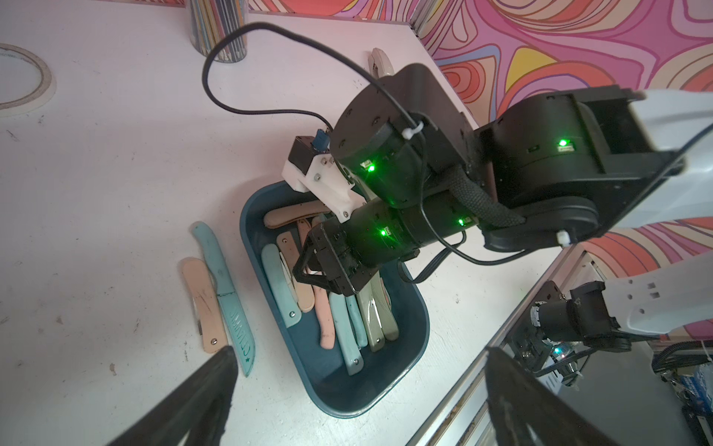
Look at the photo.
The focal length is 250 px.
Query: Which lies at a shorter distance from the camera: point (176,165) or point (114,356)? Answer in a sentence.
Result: Weighing point (176,165) against point (114,356) for camera distance, the nearer is point (114,356).
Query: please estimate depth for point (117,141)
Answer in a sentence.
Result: The distance between the lens and point (117,141) is 29.8 centimeters.
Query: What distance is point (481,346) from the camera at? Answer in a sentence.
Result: The distance from the camera to point (481,346) comes out to 38.8 centimeters.
